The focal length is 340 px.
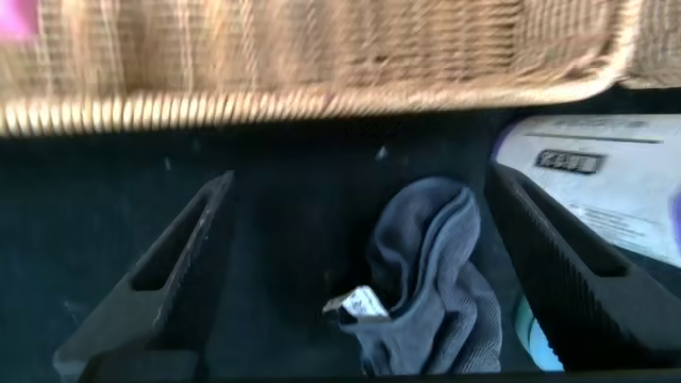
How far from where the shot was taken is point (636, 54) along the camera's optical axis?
21.1cm

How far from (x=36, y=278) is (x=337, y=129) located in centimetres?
17.1

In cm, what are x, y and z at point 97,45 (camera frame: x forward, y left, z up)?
(15.2, 10.6, 6.5)

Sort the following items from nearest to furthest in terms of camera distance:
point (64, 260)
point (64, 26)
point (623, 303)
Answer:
point (623, 303), point (64, 26), point (64, 260)

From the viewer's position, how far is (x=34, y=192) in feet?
0.53

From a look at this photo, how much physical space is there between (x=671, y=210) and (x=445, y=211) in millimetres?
90

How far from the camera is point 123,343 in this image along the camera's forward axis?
64 millimetres

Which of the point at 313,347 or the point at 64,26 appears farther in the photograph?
the point at 313,347

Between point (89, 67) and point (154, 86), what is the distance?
2.7 cm

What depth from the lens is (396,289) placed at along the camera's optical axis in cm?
18.0

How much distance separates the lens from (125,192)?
0.17 m

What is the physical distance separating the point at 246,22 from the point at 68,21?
0.07m

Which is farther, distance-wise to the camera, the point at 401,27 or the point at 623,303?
the point at 401,27

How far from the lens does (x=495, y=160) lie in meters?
0.22

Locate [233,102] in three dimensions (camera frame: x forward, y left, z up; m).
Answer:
(0.114, 0.033, 0.029)

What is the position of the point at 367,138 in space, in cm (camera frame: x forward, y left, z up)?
(19.9, -1.9, 3.0)

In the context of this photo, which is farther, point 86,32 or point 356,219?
point 356,219

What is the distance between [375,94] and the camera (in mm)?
126

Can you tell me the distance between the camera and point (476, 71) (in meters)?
0.20

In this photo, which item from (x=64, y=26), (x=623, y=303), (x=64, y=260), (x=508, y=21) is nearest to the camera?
(x=623, y=303)

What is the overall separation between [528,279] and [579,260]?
0.78 inches

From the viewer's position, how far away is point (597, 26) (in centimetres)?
15.4

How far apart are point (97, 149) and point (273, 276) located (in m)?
0.11
